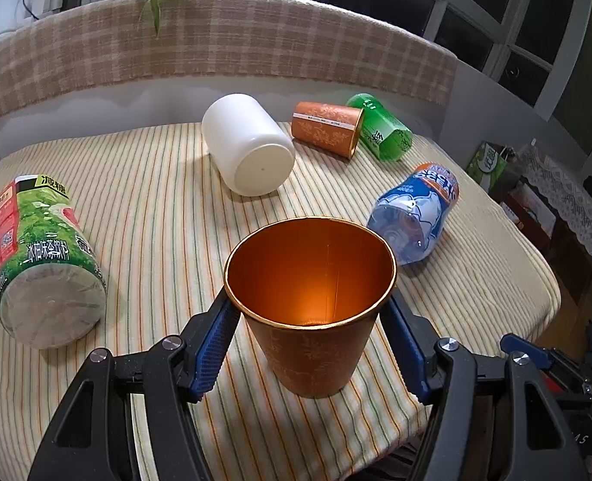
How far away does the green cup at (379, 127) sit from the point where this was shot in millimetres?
334 millimetres
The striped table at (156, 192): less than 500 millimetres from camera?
yes
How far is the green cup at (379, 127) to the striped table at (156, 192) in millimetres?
294 millimetres
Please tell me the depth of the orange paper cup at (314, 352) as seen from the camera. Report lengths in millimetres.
95 millimetres
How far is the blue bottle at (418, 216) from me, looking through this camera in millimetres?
187 millimetres
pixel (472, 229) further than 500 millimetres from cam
no
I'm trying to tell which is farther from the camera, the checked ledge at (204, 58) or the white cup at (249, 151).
the checked ledge
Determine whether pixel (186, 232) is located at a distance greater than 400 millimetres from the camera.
no
